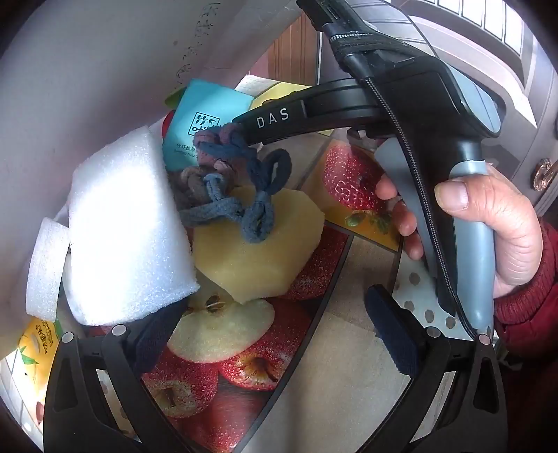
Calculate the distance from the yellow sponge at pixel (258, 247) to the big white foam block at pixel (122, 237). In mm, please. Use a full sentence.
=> Between the yellow sponge at pixel (258, 247) and the big white foam block at pixel (122, 237), the distance is 57mm.
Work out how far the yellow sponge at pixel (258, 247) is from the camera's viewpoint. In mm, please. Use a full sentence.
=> Judging by eye, the yellow sponge at pixel (258, 247) is 94mm from the camera.
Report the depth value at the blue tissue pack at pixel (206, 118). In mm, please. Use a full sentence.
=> The blue tissue pack at pixel (206, 118) is at a depth of 126mm.
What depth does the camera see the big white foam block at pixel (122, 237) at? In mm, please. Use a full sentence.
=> Along the camera's viewing axis, the big white foam block at pixel (122, 237) is 65mm out.
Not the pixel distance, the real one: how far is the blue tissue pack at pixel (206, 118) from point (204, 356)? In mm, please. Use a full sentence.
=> Point (204, 356) lies at a distance from the blue tissue pack at pixel (206, 118) of about 144mm.
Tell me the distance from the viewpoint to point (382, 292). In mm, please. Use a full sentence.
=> The estimated depth of point (382, 292) from the camera is 94mm.
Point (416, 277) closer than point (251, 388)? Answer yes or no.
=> No.
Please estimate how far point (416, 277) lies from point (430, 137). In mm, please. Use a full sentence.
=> Taking depth into account, point (416, 277) and point (430, 137) are 91mm apart.
